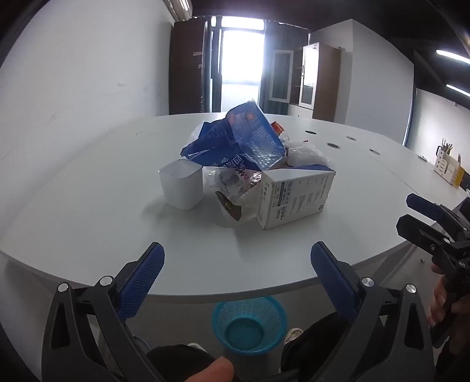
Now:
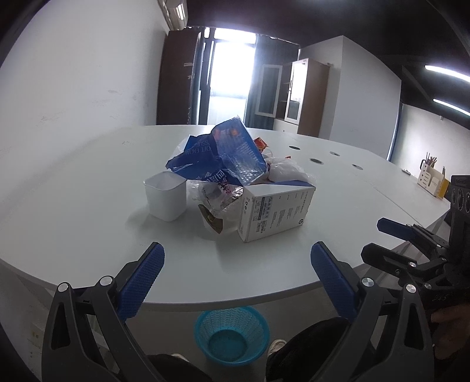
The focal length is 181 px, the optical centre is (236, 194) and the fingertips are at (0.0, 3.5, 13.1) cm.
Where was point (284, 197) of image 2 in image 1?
[304, 181]
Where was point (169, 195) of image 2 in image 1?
[185, 183]
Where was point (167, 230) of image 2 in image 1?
[184, 219]
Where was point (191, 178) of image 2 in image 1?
[207, 165]
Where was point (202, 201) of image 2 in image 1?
[219, 188]
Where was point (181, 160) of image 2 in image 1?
[196, 147]
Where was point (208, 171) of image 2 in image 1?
[224, 157]
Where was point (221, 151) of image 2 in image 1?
[237, 136]
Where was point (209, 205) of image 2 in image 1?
[226, 192]
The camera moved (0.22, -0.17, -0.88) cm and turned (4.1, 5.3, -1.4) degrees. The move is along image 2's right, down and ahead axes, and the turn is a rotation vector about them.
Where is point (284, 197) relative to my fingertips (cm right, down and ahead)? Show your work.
Match in image 1: (304, 181)
Lens distortion: small
Corrected for the turn = (304, 181) rotated by (-4.1, -5.3, 1.4) degrees = (285, 196)
Parallax in x = 285 - 284 = 1 px, too small to triangulate
Estimated depth ≈ 24.5 cm
Right of the camera = (x - centre x) × depth / focal length = (284 - 236) × 24.5 / 181 = 6.5 cm
Down from the camera = (y - centre y) × depth / focal length = (197 - 194) × 24.5 / 181 = 0.4 cm
From the fingertips = (right, down, depth) - fingertips = (6.5, 0.4, 24.5) - (0.0, 3.5, 13.1) = (6.5, -3.1, 11.4) cm
Between the fingers? no
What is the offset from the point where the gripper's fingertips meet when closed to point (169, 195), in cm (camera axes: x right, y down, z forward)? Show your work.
Match in image 1: (185, 183)
Lens distortion: small
Corrected for the turn = (185, 183) rotated by (-4.1, -5.3, 1.4) degrees = (167, 194)
Parallax in x = 167 - 169 = -2 px, too small to triangulate
Estimated depth ≈ 25.3 cm
Right of the camera ≈ -9.8 cm
Down from the camera ≈ 0.1 cm
From the fingertips = (right, down, depth) - fingertips = (-9.8, 0.1, 25.3) - (0.0, 3.5, 13.1) = (-9.8, -3.4, 12.2) cm
Between the fingers? no
